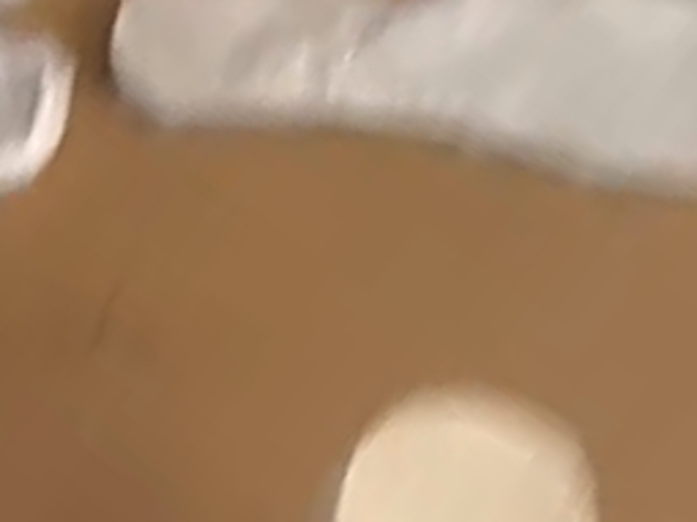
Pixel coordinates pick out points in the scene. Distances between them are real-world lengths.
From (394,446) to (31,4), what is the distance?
0.951ft

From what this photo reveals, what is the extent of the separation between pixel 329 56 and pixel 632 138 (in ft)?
0.385

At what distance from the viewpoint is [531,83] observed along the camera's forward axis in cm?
65.1

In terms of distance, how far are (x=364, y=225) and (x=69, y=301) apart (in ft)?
0.364

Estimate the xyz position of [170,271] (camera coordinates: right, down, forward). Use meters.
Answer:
(-0.064, 0.004, 0.600)

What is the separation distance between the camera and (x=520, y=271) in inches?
24.00

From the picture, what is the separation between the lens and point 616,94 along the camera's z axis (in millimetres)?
648

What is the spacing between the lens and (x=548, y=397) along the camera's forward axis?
1.917 ft

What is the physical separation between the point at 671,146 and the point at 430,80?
0.299ft

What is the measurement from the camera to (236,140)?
628 mm

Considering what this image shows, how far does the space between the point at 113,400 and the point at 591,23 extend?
239 mm

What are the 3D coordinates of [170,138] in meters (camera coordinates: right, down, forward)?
(-0.066, -0.046, 0.626)

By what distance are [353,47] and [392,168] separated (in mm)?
59

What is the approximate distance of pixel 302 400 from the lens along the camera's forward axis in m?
0.581

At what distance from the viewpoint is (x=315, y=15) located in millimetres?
666

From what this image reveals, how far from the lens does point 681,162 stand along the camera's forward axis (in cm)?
63.4

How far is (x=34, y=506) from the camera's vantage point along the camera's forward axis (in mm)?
570

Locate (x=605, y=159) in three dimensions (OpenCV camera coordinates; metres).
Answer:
(0.093, -0.037, 0.635)
